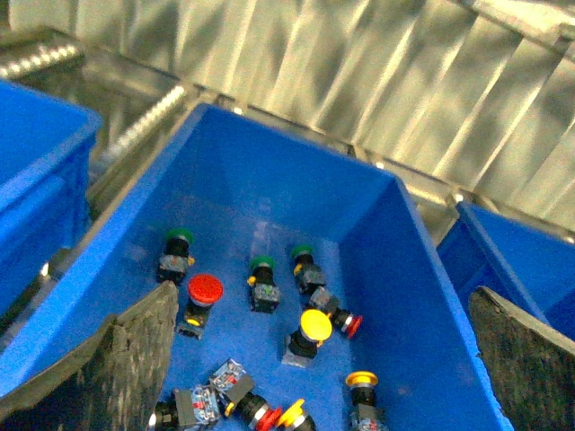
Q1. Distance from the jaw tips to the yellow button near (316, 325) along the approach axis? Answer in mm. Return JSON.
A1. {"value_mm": 231}

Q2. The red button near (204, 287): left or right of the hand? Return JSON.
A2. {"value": "left"}

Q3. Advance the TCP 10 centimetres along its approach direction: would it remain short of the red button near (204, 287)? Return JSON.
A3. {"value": true}

